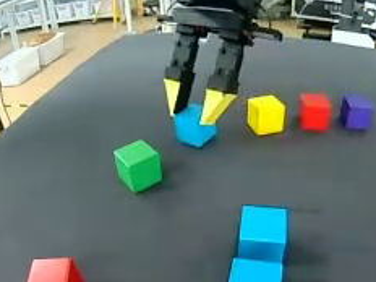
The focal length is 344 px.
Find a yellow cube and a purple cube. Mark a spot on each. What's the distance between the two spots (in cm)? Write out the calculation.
Yellow cube: at (266, 114), depth ≈ 35.0 cm
Purple cube: at (355, 110), depth ≈ 35.9 cm
Gap across the image ≈ 10.3 cm
Depth gap = 35.9 - 35.0 = 0.9 cm
Straight-line distance = √(gap across the image² + depth gap²) = √(10.3² + 0.9²) = 10.3 cm
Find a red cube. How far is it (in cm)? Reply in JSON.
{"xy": [315, 110], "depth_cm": 35.6}
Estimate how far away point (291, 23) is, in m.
3.610
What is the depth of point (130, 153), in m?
0.285
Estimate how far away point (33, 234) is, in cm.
25.0
